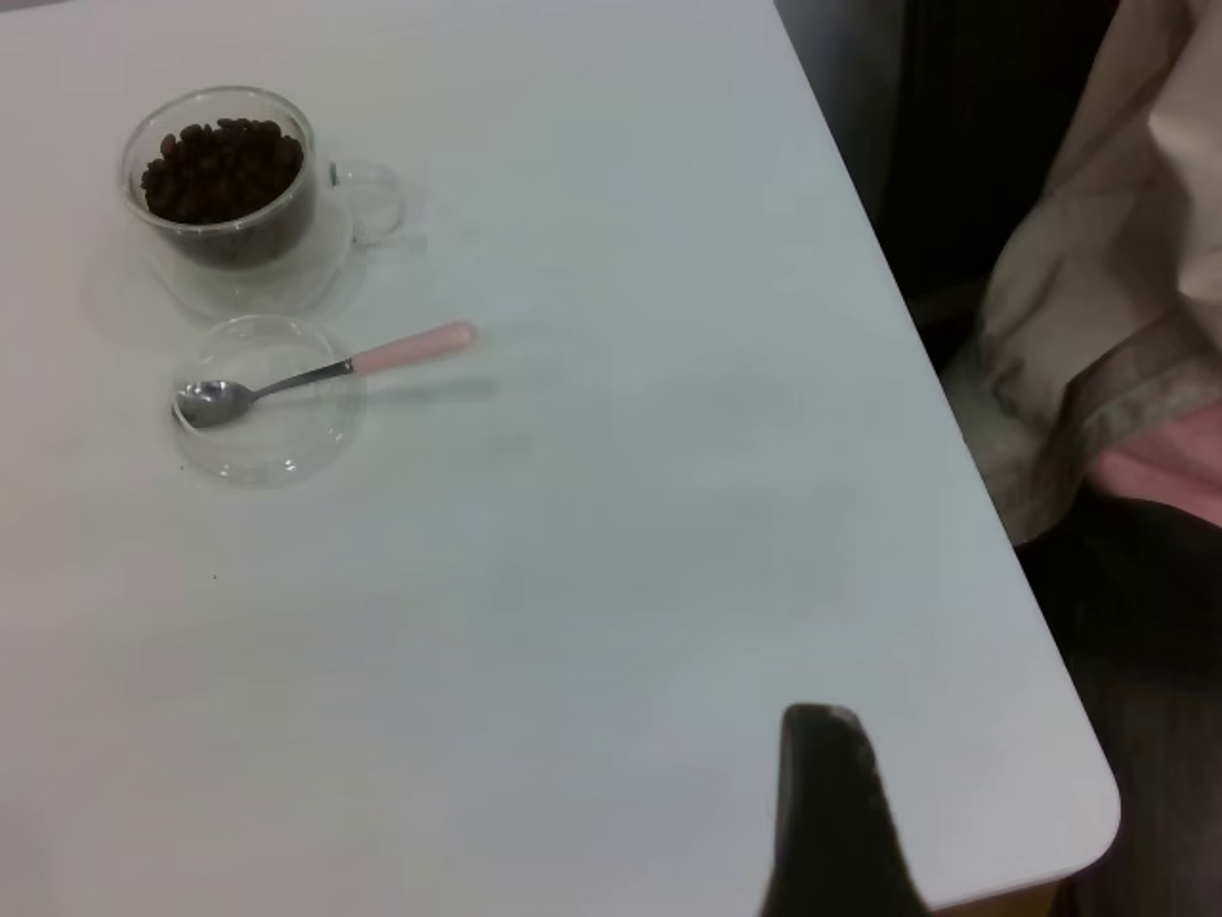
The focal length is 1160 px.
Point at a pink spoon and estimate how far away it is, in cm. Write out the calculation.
Location: (218, 402)
Edges: (178, 411), (470, 342)
Size in the image = sqrt((470 - 178)**2 + (411 - 342)**2) = 300 px
Actual size ~ 14.2 cm
Depth = focal length * actual size / size in the image = 1160 * 14.2 / 300 = 54.9 cm
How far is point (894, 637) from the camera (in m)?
0.488
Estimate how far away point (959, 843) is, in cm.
44.5
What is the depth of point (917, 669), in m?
0.480
